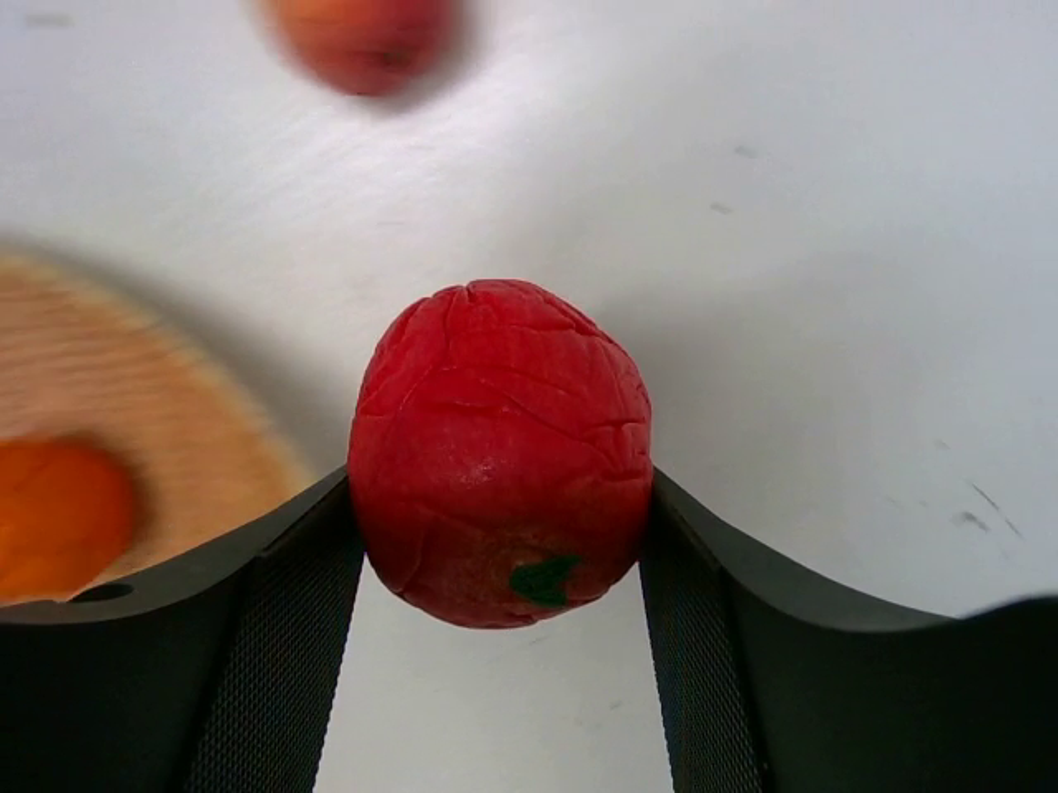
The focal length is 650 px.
the red apple width across ... 2.2 inches
viewer distance to the peach-coloured fruit ... 8.4 inches
the red apple observed depth ... 4.2 inches
camera depth of the bowl ... 11.0 inches
